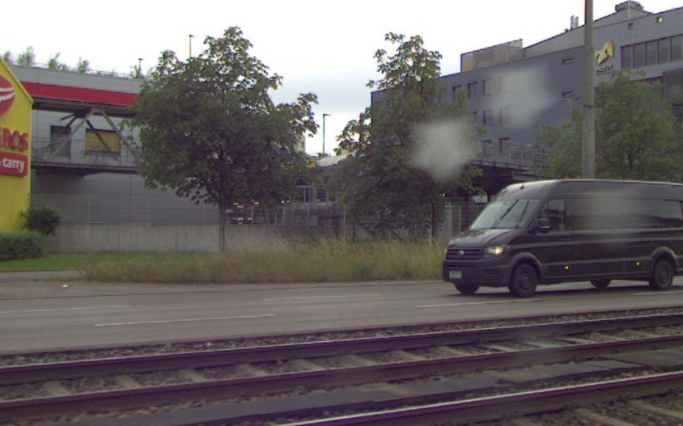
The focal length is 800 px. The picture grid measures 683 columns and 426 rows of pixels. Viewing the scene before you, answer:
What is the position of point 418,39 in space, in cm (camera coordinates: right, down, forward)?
(277, -609, 2914)

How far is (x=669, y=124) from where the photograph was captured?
35.0m

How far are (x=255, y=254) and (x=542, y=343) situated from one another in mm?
16272

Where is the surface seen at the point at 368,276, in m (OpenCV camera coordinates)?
(0.74, 1.71, 22.59)

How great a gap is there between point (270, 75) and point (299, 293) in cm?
1094

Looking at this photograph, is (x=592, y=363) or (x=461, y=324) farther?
(x=461, y=324)

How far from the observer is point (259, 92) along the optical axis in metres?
24.8

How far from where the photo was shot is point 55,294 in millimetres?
16626

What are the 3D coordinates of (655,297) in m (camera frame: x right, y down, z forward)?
(5.65, 1.48, 14.84)

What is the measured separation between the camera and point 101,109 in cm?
4263

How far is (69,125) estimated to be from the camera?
136 feet

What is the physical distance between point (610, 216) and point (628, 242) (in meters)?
0.84

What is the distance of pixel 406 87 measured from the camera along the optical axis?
2757 cm

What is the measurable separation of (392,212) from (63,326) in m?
20.9

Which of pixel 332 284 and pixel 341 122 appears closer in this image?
pixel 332 284

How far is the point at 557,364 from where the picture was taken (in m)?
7.58

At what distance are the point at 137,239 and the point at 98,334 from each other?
25056 mm

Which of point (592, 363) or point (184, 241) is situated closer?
point (592, 363)

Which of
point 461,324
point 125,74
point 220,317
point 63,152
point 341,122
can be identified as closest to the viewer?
point 461,324

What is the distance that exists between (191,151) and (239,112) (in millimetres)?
2235

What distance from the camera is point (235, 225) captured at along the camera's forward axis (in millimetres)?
36367

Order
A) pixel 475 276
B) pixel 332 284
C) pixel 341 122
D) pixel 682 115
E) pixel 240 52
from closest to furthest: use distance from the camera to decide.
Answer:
pixel 475 276 < pixel 332 284 < pixel 240 52 < pixel 341 122 < pixel 682 115

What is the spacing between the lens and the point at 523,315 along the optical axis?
37.8ft
